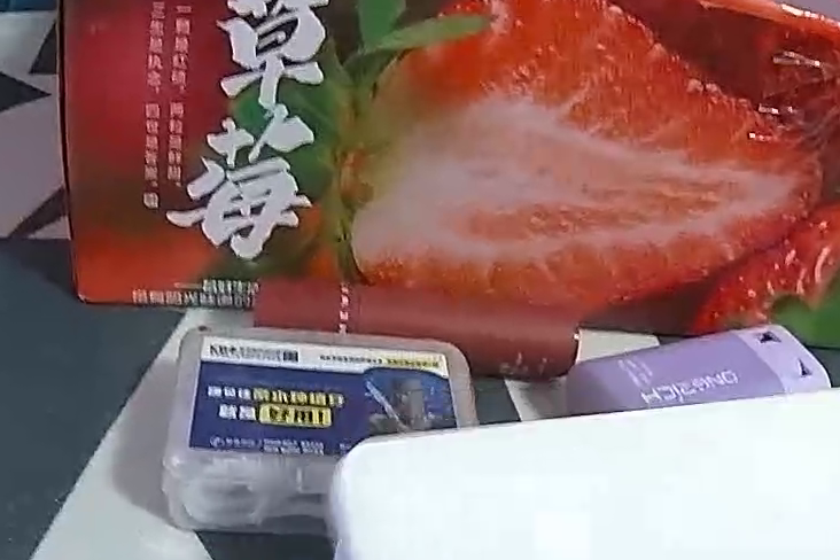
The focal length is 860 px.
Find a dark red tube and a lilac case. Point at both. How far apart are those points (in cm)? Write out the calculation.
Dark red tube: pixel (526, 342), depth ≈ 26.6 cm
Lilac case: pixel (736, 363), depth ≈ 27.1 cm
Offset in the image plane ≈ 6.8 cm
Depth offset = 27.1 − 26.6 = 0.5 cm
Total distance = √(offset in the image plane² + depth offset²) = √(6.8² + 0.5²) = 6.8 cm
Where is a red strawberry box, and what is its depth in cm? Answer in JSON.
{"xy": [341, 57], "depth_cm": 21.7}
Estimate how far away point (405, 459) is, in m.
0.164
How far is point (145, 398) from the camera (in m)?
0.232
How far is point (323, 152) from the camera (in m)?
0.235
